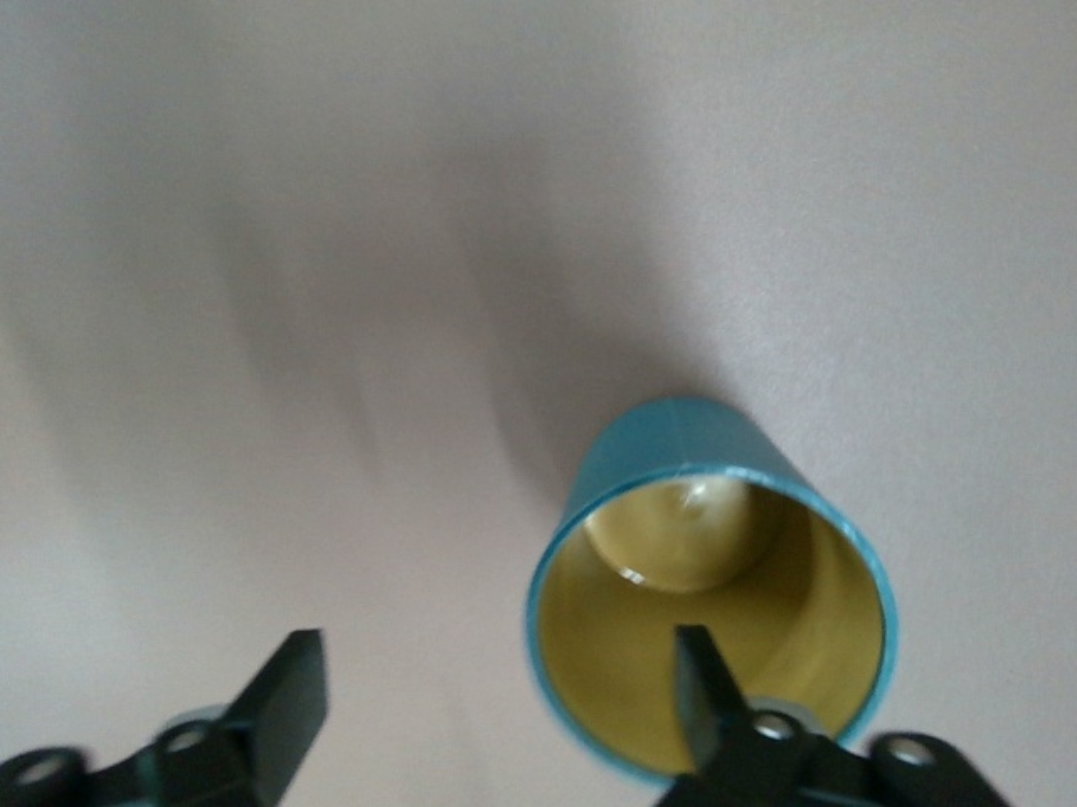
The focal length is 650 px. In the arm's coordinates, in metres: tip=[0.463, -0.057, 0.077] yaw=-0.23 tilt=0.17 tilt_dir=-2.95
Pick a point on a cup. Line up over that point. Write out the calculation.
Cup: pixel (690, 525)
Where the gripper would land: (544, 527)
Offset right in the picture ≈ 0.053 m
Offset up in the picture ≈ 0.006 m
Picture right, in the arm's axes = (cos(yaw), sin(yaw)) = (cos(-0.23), sin(-0.23)) = (0.974, -0.228)
Picture up, in the arm's axes = (-sin(yaw), cos(yaw)) = (0.228, 0.974)
Move = offset right × picture right + offset up × picture up = 0.053 × (0.974, -0.228) + 0.006 × (0.228, 0.974) = (0.053, -0.006) m
New position = tip + move = (0.463, -0.057) + (0.053, -0.006) = (0.516, -0.063) m
Length of the move = √(0.053² + (-0.006)²) = 0.053 m
Lined up before the move (within 0.02 m)? 0.053 ≥ 0.02, so no
